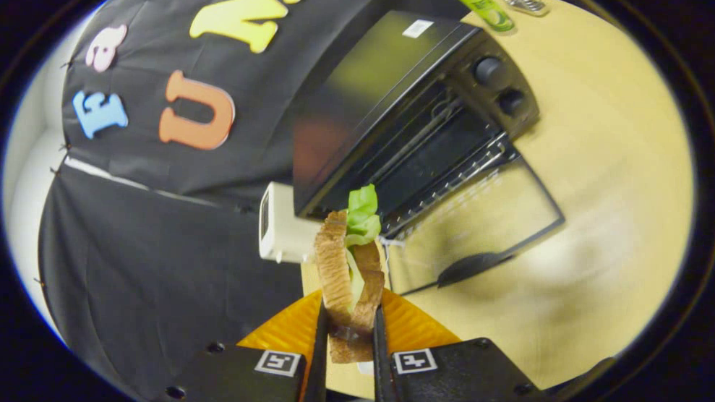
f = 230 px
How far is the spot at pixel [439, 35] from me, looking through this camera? 0.156 m
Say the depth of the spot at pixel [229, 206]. 0.920 m
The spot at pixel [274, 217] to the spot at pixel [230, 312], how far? 0.657 m
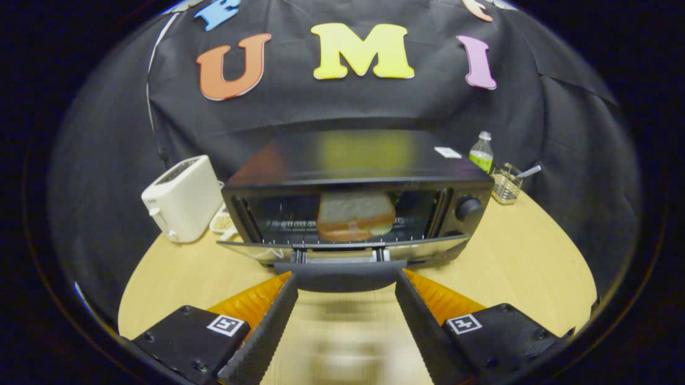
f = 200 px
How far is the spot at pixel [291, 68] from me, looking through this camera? 0.580 m
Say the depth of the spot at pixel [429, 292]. 0.105 m
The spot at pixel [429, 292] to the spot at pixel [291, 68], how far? 0.806 m
